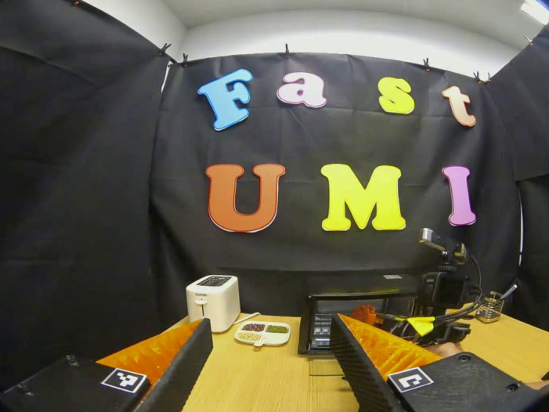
When the point at (420, 355) and the point at (206, 253) are compared by distance to the camera, the closer is the point at (420, 355).
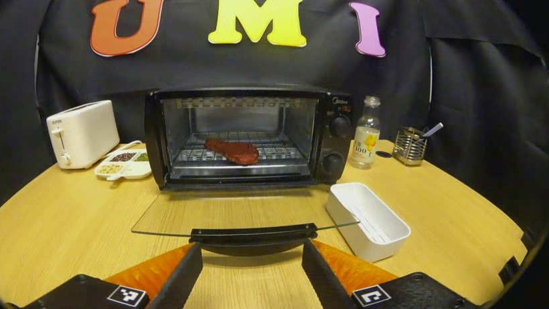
When the point at (328, 114) and the point at (102, 103) are compared by distance to the camera, the closer is the point at (328, 114).
